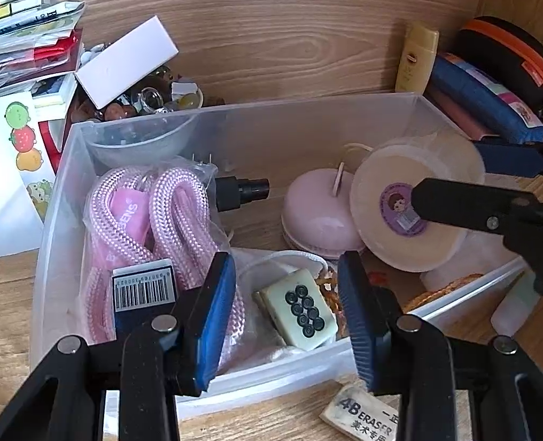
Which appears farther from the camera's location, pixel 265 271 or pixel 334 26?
pixel 334 26

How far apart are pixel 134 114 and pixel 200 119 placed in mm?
57

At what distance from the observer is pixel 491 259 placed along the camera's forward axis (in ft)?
0.48

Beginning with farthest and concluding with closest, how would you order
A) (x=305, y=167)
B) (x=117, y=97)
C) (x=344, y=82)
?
(x=344, y=82) > (x=305, y=167) > (x=117, y=97)

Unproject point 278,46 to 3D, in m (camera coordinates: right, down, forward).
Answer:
(0.005, -0.176, 0.302)

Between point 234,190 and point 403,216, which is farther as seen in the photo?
point 234,190

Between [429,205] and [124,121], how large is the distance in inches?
6.88

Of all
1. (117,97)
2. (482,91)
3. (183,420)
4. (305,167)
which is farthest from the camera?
(482,91)

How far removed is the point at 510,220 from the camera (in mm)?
97

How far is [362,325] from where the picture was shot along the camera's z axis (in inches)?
3.34

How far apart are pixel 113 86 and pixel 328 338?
8.15 inches

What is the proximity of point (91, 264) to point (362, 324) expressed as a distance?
116 millimetres

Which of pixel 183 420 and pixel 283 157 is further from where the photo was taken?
pixel 283 157

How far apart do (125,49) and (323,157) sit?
16.9 cm

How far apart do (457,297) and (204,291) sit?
0.10m

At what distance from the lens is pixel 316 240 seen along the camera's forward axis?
0.618ft

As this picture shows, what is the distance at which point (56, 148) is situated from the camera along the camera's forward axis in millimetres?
179

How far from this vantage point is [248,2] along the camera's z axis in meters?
0.26

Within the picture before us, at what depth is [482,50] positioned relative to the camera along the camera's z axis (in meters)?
0.30

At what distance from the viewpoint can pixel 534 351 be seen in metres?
0.16

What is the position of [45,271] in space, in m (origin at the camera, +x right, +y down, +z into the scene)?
(-0.089, 0.023, 0.106)

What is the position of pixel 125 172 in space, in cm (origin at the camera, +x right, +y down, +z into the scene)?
(-7.7, -2.3, 16.1)

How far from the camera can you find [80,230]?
0.15 m
